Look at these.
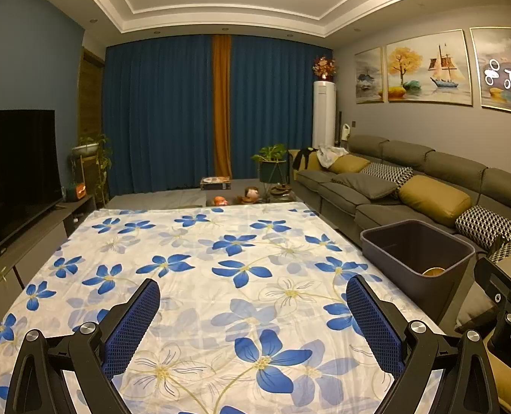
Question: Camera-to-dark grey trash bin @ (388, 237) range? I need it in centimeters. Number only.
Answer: 52.5

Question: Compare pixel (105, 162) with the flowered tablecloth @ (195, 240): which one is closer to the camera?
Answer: flowered tablecloth @ (195, 240)

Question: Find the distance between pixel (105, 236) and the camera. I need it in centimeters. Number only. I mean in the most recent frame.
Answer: 54.7

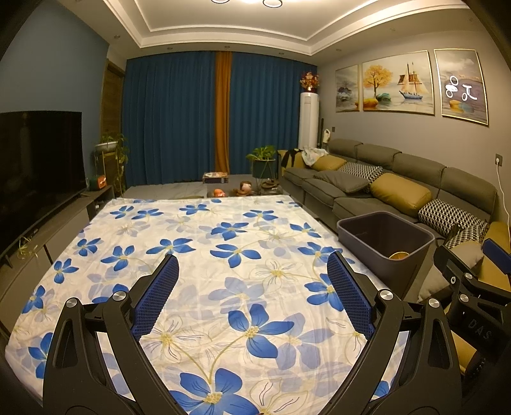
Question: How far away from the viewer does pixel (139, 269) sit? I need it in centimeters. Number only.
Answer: 34.8

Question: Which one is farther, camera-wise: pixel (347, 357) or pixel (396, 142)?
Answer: pixel (396, 142)

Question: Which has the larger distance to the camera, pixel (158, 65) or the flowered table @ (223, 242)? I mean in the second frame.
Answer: pixel (158, 65)

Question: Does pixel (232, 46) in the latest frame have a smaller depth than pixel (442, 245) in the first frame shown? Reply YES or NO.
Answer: NO

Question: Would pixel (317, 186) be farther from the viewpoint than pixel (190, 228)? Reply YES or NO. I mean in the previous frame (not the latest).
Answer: YES

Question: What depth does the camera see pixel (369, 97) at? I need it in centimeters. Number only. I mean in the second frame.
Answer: 207.6

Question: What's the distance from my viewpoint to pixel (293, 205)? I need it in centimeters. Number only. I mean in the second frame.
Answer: 73.0

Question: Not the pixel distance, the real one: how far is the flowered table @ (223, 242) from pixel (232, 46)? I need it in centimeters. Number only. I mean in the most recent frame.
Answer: 340.8

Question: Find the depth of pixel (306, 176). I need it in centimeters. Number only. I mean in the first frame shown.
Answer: 257.6

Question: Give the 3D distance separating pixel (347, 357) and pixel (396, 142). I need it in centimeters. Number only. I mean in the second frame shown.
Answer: 247.3

